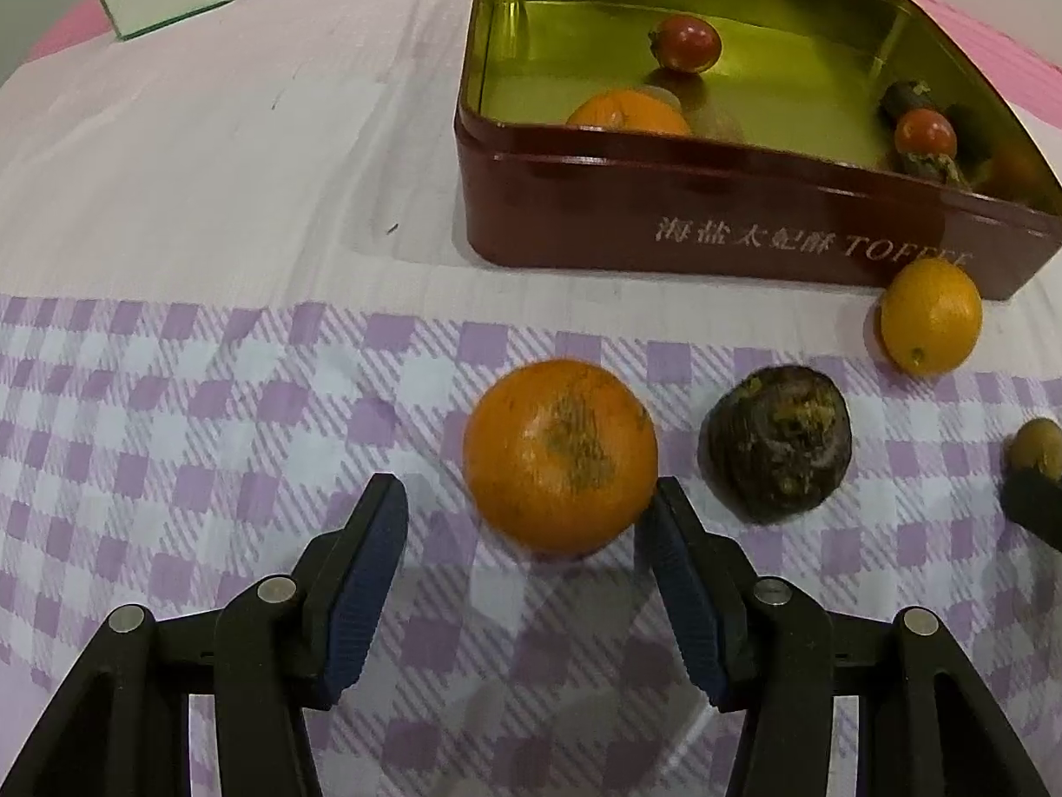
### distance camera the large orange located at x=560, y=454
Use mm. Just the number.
99

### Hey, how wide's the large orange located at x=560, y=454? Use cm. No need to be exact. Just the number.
4

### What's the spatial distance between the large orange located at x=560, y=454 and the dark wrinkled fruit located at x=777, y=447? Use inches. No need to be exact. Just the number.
2

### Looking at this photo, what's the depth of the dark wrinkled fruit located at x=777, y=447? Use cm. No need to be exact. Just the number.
11

